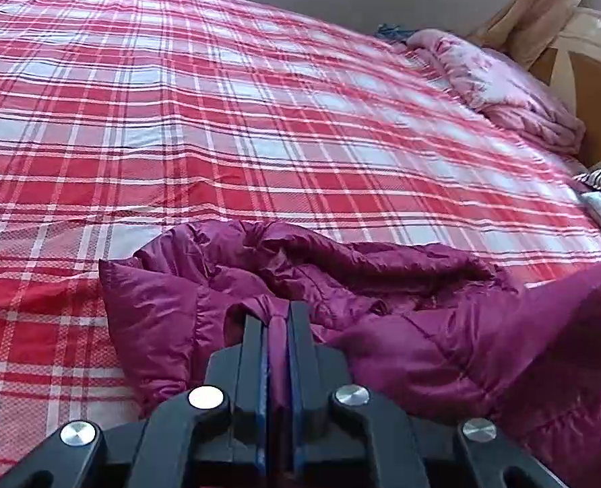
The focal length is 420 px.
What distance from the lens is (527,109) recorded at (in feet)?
3.49

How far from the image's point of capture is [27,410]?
0.653ft

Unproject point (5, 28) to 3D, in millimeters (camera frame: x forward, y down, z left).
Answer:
(537, -382, 532)

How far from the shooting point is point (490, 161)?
0.79 metres

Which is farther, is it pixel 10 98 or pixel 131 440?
pixel 10 98

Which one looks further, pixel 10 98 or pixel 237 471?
pixel 10 98

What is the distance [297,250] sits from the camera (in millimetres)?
322

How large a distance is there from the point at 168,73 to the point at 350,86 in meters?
0.40

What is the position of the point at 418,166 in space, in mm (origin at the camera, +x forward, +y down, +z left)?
(630, -119, -187)

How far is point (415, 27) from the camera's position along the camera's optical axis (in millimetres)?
2137

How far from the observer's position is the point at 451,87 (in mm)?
1106

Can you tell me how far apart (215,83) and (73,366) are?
1.644 feet

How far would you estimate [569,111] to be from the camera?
1.21m

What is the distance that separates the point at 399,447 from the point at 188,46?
30.84 inches

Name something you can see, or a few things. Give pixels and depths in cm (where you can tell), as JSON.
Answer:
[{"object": "plaid bedsheet", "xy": [63, 148], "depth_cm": 37.9}, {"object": "magenta padded jacket", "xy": [501, 336]}]

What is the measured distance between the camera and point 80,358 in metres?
0.24

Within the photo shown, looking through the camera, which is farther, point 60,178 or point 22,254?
point 60,178

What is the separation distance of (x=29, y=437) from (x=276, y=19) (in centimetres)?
119.1
